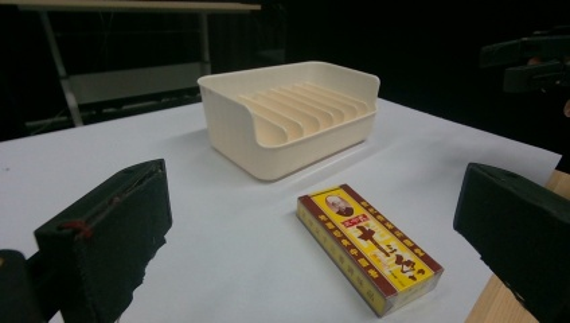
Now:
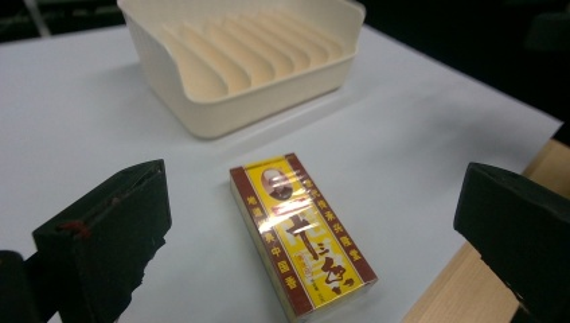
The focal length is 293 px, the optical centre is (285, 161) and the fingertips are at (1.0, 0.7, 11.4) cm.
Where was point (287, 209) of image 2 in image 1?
[353, 222]
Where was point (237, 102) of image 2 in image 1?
[294, 148]
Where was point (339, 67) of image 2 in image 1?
[365, 121]
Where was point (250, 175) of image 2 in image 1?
[316, 200]
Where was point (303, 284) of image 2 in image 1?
[383, 274]
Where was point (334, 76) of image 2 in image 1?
[361, 129]
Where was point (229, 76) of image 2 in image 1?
[287, 127]
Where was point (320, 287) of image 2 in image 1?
[398, 276]
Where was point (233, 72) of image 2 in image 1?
[289, 124]
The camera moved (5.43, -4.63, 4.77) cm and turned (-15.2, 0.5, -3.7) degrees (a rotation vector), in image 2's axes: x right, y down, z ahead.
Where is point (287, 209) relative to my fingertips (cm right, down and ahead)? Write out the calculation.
Match in image 1: (353, 222)
Lens distortion: small
With the camera's turn undone = (353, 222) rotated by (15.2, -0.5, 3.7) degrees = (347, 147)
Shift in y = 147 − 209 = -62 px
Pixels from centre = 147 − 161 = -14 px
Depth = (focal length × move down − pixels from centre × move ahead) ÷ shift = (293 × (-4.63) − (-14) × 4.77) ÷ (-62) = (-1356.59 − (-66.78)) ÷ (-62) = -1289.81 ÷ (-62) = 20.8 cm
Right of the camera = (x − centre x) × depth ÷ focal length = (287 − 285) × 20.8 ÷ 293 = 0.1 cm
Down from the camera = (y − centre y) × depth ÷ focal length = (209 − 161) × 20.8 ÷ 293 = 3.4 cm
Offset = (right, down, depth) − fingertips = (0.1, 3.4, 20.8) − (1.0, 0.7, 11.4) = (-0.9, 2.7, 9.4) cm
Would the fingertips close on that exact spot? no
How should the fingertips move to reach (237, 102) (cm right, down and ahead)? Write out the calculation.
Match in image 1: (294, 148)
Lens distortion: small
With the camera's turn undone = (294, 148) rotated by (15.2, -0.5, 3.7) degrees = (295, 68)
Shift in x = 295 − 237 = 58 px
Pixels from centre = 295 − 285 = 10 px
Depth = (focal length × move right − pixels from centre × move ahead) ÷ shift = (293 × 5.43 − 10 × 4.77) ÷ 58 = (1590.99 − 47.7) ÷ 58 = 1543.29 ÷ 58 = 26.6 cm
Right of the camera = (x − centre x) × depth ÷ focal length = (237 − 285) × 26.6 ÷ 293 = -4.4 cm
Down from the camera = (y − centre y) × depth ÷ focal length = (102 − 161) × 26.6 ÷ 293 = -5.4 cm
Offset = (right, down, depth) − fingertips = (-4.4, -5.4, 26.6) − (1.0, 0.7, 11.4) = (-5.4, -6.1, 15.2) cm
Would the fingertips close on that exact spot? no
